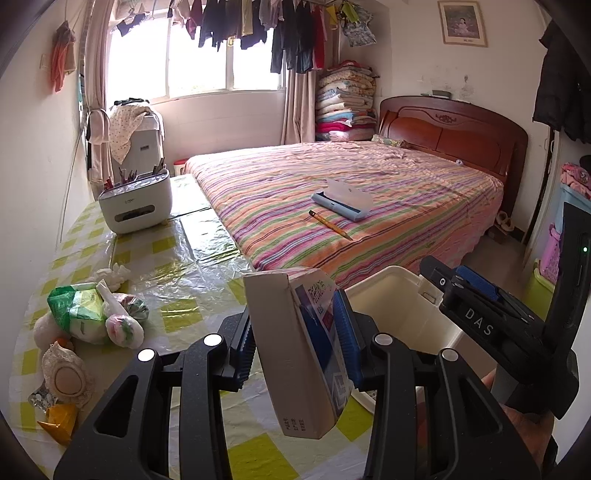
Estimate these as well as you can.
Operator: The knotted bag @ (122, 325) — depth? Tell me briefly.
Robot: Approximately 18 cm.
Operator: Looking at this photo, what's the depth of the pencil @ (329, 225)? Tell me briefly.
Robot: Roughly 48 cm.
Operator: Checking: how far is the striped bed @ (406, 209) from my camera right now? Tell me briefly.
Robot: Estimated at 59 cm.
Operator: is the spot at pixel (357, 84) further away than 400 cm from cam
Robot: No
Operator: Find the distance between the blue case @ (344, 199) and the camera. Tell me briefly.
Robot: Approximately 55 cm.
Operator: i need the depth for the table @ (177, 266)
Answer in a sentence.
Robot: That's 37 cm.
Operator: Give me the range from the camera to the cream trash bin @ (399, 295). Tell me briefly.
Robot: Somewhere near 36 cm.
